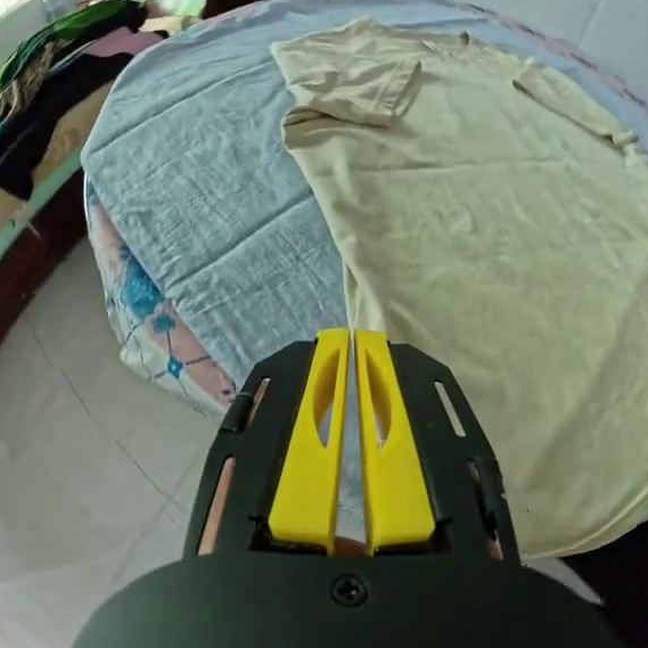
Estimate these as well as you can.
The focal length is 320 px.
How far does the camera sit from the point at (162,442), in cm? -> 112.2 centimeters.
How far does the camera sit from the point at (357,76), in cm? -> 40.5 centimeters.
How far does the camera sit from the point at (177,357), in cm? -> 25.2 centimeters.
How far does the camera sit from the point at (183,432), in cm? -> 113.5 centimeters.
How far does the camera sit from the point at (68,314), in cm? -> 134.6 centimeters.
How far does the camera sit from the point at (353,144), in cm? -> 33.2 centimeters.
